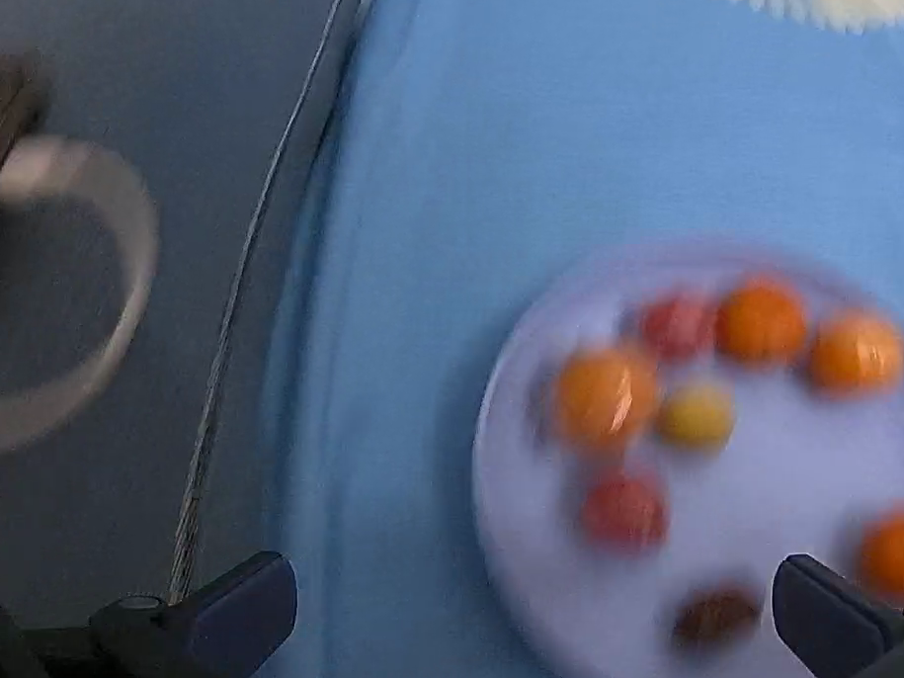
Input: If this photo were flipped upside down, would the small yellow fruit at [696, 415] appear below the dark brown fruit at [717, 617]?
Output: yes
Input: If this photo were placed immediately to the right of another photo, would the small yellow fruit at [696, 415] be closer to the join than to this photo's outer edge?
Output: no
